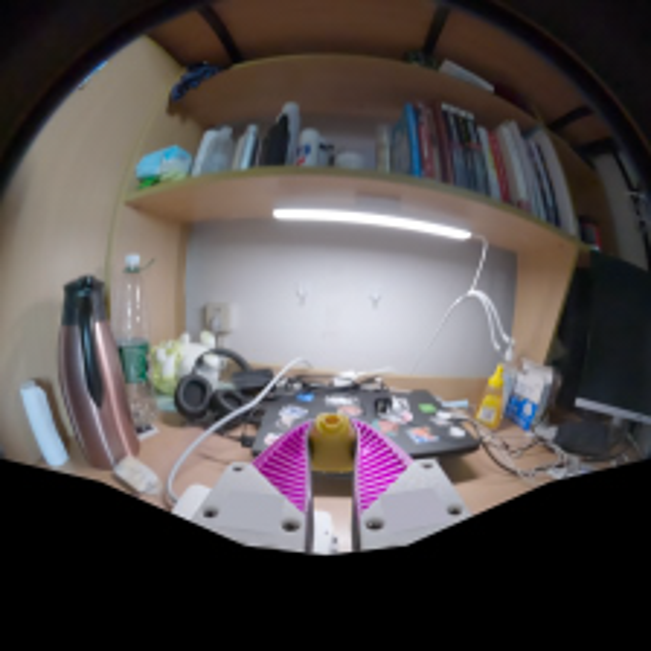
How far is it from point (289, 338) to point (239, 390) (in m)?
0.29

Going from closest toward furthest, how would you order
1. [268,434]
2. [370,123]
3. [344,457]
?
[344,457]
[268,434]
[370,123]

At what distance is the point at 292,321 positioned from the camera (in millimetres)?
766

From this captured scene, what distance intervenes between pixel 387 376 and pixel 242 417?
34.7 centimetres

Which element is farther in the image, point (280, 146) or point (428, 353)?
point (428, 353)

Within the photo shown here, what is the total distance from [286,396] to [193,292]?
1.699 feet

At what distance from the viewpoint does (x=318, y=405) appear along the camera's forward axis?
0.46 m

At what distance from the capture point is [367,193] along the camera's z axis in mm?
391

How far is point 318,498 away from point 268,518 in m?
0.28

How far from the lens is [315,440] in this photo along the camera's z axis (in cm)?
13.3

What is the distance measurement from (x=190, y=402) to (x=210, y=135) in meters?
0.54

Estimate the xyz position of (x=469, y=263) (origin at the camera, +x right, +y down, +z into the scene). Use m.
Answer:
(0.471, -0.203, 0.724)

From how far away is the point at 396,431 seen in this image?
37.5 cm

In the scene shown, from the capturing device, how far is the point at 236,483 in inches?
3.19

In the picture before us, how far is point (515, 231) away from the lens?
396 millimetres

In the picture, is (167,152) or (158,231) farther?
(158,231)

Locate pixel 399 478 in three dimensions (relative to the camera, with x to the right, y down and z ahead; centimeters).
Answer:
(3.0, 6.2, 8.6)

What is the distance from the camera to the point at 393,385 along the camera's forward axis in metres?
0.59

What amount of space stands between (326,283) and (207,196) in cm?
43.0

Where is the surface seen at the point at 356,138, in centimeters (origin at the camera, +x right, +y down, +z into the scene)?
(9.8, -60.8, 65.8)

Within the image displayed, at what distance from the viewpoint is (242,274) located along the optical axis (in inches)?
29.48

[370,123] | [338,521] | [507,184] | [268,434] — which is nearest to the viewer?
[338,521]
